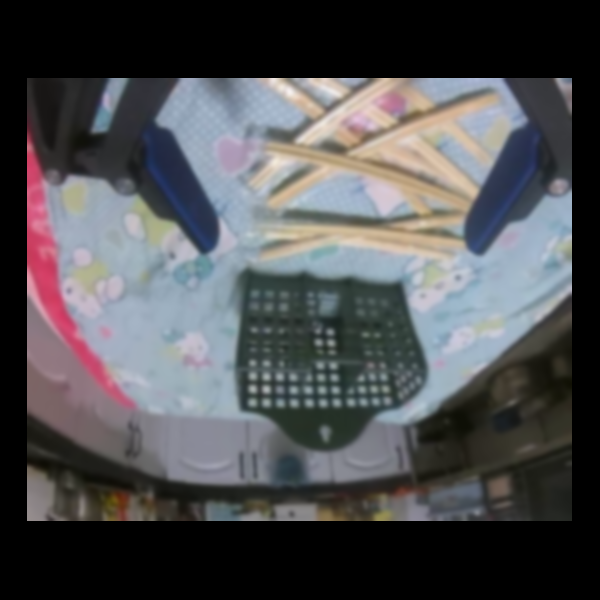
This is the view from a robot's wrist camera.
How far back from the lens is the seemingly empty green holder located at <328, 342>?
Roughly 30.7 centimetres from the viewpoint.
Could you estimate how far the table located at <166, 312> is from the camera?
Maybe 34.1 centimetres.
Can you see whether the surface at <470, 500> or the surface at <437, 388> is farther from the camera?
The farther one is the surface at <470, 500>.
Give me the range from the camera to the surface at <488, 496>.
That's 77.4 centimetres.
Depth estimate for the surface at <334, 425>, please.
It's about 28.8 centimetres away.
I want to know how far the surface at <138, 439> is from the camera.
It's roughly 89.3 centimetres from the lens.
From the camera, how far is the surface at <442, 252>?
It's 28.0 centimetres away.
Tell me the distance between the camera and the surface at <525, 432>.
Somewhere near 99.8 centimetres.
